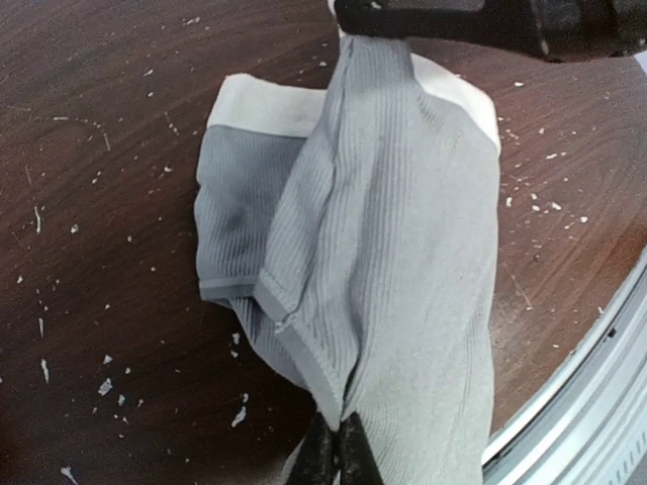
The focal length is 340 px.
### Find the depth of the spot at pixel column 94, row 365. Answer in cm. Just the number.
13.0

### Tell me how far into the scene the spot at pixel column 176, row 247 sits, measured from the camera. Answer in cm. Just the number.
15.0

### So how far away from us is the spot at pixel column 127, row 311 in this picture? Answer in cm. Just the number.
13.9

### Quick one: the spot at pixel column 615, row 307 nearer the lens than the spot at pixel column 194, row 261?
no

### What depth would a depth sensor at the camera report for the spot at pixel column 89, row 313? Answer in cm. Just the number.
13.4

